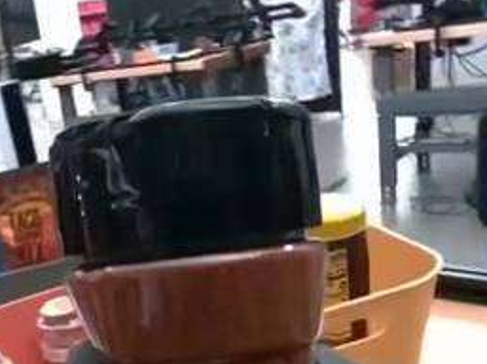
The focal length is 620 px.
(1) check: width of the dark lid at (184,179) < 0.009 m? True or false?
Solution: false
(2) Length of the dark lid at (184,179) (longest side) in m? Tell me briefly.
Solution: Taking its longest dimension, the dark lid at (184,179) measures about 0.038 m.
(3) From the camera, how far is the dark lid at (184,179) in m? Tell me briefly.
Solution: The dark lid at (184,179) sits 0.084 m from the camera.
